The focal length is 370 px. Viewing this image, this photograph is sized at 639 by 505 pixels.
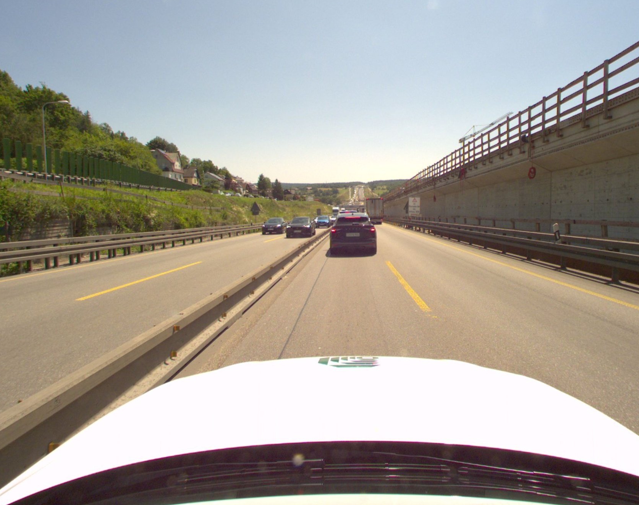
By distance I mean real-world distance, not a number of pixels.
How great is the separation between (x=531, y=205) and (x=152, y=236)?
20.8 metres

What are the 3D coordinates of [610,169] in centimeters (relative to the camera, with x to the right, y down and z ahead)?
(1044, -292, 1237)

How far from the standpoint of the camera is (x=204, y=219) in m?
30.1

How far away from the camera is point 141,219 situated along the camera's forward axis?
66.4 feet

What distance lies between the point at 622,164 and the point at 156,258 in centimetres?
1719

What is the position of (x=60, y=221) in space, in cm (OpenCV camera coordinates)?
(-983, -124, 1482)

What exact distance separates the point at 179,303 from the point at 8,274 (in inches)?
293

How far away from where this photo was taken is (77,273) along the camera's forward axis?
11112mm

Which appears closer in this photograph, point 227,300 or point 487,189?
point 227,300

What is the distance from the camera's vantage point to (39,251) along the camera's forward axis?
11.9 metres

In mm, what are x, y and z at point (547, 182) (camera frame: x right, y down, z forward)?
(10850, -3242, 16635)

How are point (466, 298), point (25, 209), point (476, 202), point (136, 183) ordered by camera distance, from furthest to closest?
point (136, 183) → point (476, 202) → point (25, 209) → point (466, 298)

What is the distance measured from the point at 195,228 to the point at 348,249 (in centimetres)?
1675

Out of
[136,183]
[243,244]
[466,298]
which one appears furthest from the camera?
[136,183]

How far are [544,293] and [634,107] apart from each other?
753 cm

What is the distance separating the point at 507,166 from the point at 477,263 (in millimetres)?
10691

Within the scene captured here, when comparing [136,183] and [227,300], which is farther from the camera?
[136,183]

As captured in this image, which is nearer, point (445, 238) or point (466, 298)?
point (466, 298)

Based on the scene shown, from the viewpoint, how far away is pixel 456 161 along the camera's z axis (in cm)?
2766

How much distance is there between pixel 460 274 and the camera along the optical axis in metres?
9.11

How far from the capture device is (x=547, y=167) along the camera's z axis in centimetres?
1602

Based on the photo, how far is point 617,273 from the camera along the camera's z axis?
343 inches

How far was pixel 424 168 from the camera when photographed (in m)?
40.1
